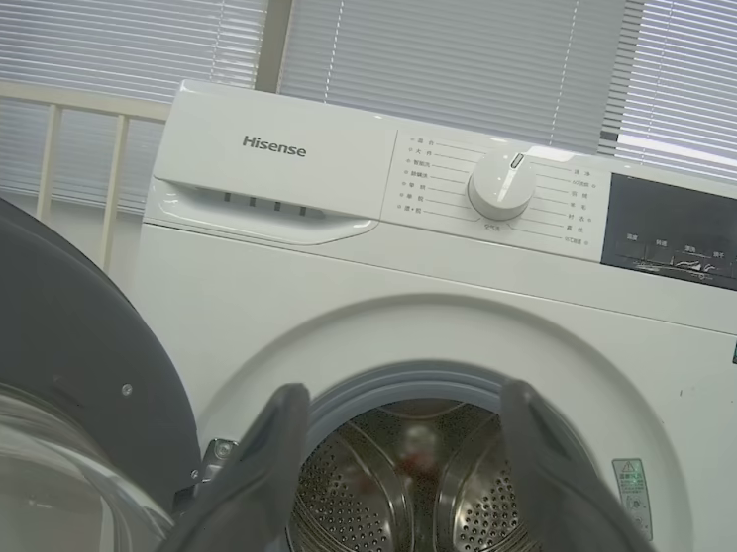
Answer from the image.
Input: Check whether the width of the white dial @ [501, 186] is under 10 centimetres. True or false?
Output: True
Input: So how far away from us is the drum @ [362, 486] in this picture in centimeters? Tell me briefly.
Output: Depth: 78.8 centimetres.
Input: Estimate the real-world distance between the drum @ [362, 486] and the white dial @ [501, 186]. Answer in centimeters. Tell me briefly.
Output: It comes to 56.7 centimetres.
